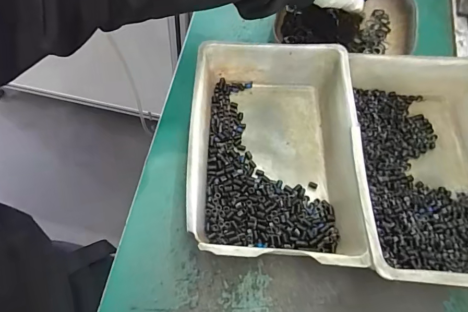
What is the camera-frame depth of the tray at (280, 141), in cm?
32.6
